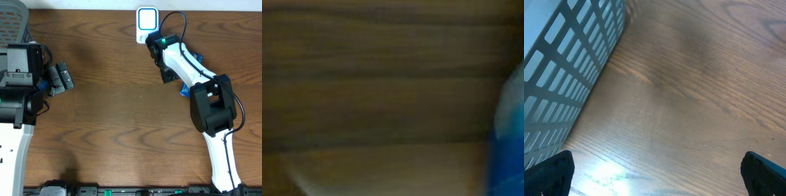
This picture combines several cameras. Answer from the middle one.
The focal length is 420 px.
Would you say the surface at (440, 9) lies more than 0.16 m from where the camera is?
no
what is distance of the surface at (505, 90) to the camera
10.3 cm
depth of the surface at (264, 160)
9.0 cm
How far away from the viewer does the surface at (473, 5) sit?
9.5 cm
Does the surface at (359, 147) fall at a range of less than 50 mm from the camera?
no
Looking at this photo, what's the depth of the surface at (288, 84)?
8.8 cm
